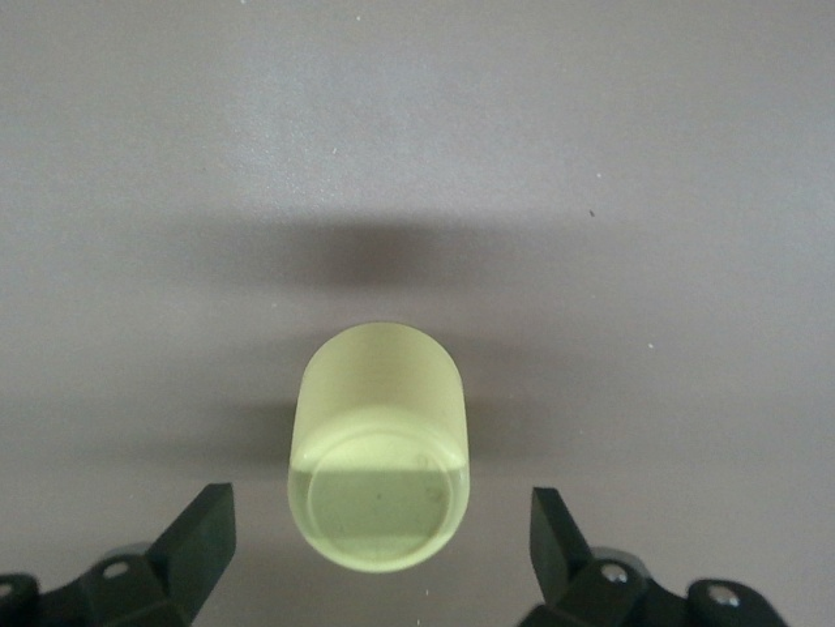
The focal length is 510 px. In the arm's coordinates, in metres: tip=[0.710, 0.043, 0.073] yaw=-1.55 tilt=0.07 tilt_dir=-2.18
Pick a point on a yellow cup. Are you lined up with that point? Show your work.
Yellow cup: pixel (379, 489)
Spot straight below the gripper: (387, 499)
Offset right in the image ≈ -0.003 m
Offset up in the image ≈ 0.009 m
Image right, in the arm's axes = (cos(yaw), sin(yaw)) = (cos(-1.55), sin(-1.55)) = (0.021, -1.000)
Image up, in the arm's axes = (-sin(yaw), cos(yaw)) = (1.000, 0.021)
Move = offset right × image right + offset up × image up = -0.003 × (0.021, -1.000) + 0.009 × (1.000, 0.021) = (0.009, 0.003) m
Goal = tip + move = (0.710, 0.043) + (0.009, 0.003) = (0.719, 0.046) m
Distance to move = √(0.009² + 0.003²) = 0.009 m
Lined up (within 0.02 m)? 0.009 < 0.02, so yes
